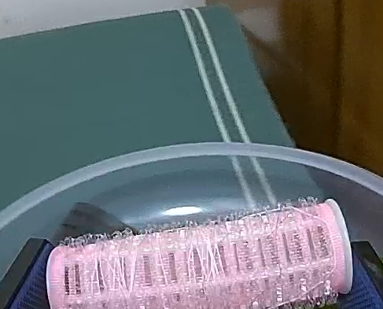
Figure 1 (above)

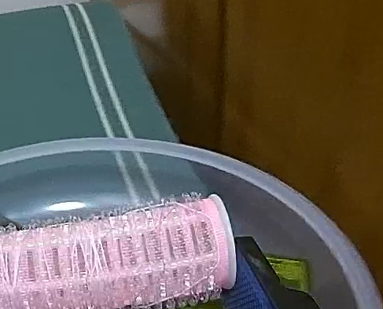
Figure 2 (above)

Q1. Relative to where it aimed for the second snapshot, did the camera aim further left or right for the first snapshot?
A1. Left.

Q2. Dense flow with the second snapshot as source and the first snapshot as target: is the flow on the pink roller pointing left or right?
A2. Right.

